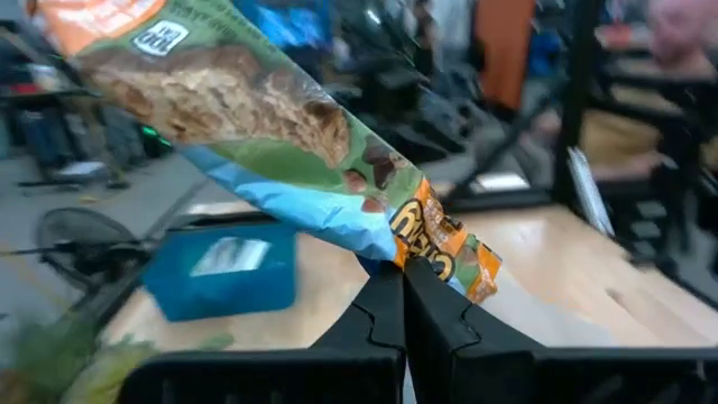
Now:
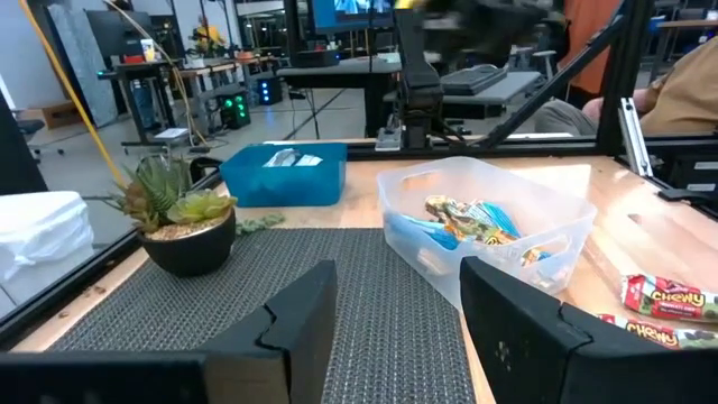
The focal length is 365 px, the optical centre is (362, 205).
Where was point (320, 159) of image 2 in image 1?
[266, 245]
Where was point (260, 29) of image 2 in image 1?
hidden
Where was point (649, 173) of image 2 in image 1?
[610, 231]
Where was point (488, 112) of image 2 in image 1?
[435, 153]
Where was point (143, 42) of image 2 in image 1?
[33, 67]
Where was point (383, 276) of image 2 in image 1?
out of view
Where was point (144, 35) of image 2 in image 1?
[34, 59]
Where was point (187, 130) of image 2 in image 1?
[102, 165]
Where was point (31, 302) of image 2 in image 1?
out of view
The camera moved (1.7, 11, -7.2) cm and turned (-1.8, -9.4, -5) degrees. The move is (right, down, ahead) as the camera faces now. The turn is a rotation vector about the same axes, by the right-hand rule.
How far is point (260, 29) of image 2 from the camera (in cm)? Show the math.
Same point in image 1: hidden, so can't triangulate
Estimated depth ≈ 500.9 cm
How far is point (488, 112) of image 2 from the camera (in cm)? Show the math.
Same point in image 1: (435, 153)
Lens distortion: small
Corrected for the turn = (435, 153) rotated by (1.8, 9.4, 5) degrees = (506, 148)
Disparity in y = 148 − 112 = 36 px
Pixels from centre = 148 − 205 = -57 px
Depth = (focal length × move down − pixels from centre × move ahead) ÷ disparity = (365 × 11 − (-57) × (-7.2)) ÷ 36 = (4015 − 410.4) ÷ 36 = 3604.6 ÷ 36 = 100.1 cm
